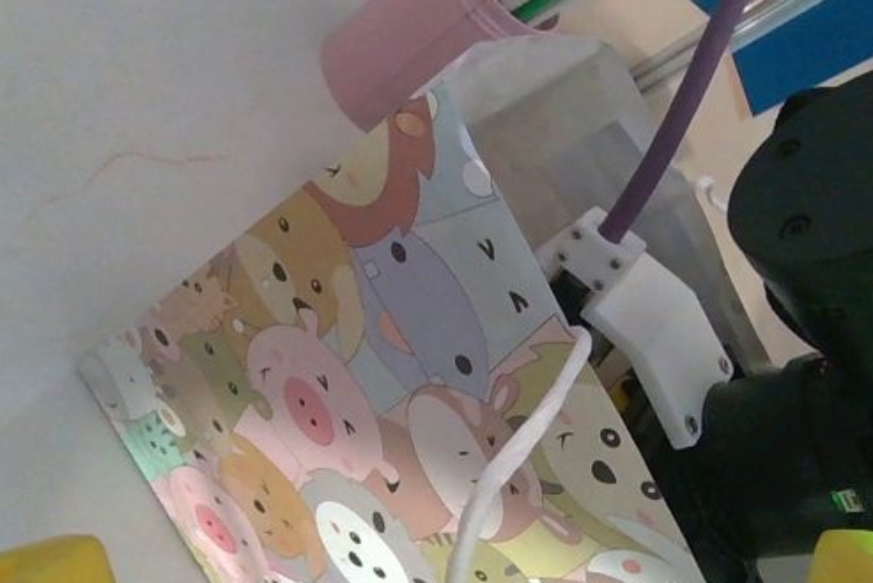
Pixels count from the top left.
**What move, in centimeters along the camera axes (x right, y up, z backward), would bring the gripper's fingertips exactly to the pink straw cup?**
(-0.9, 23.5, -36.7)

